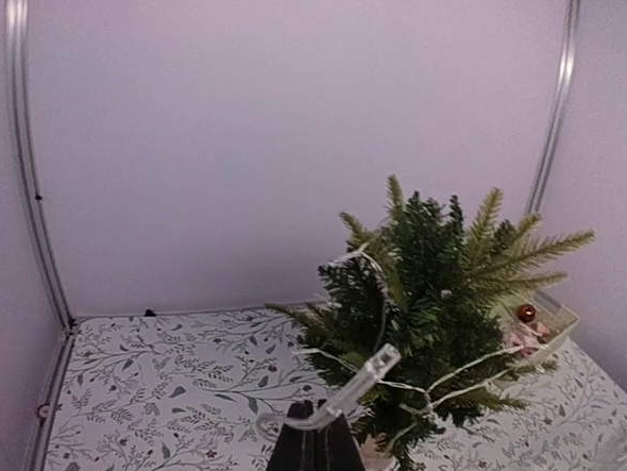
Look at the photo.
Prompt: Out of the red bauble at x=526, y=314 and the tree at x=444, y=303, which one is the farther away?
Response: I think the red bauble.

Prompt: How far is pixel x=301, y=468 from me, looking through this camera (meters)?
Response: 0.064 meters or so.

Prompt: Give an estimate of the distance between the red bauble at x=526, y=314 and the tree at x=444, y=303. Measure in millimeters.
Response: roughly 630 millimeters

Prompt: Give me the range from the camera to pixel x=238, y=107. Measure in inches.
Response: The camera is 23.4 inches from pixel x=238, y=107.

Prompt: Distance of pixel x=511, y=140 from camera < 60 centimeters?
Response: No

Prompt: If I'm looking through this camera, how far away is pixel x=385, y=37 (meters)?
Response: The depth is 0.600 meters.

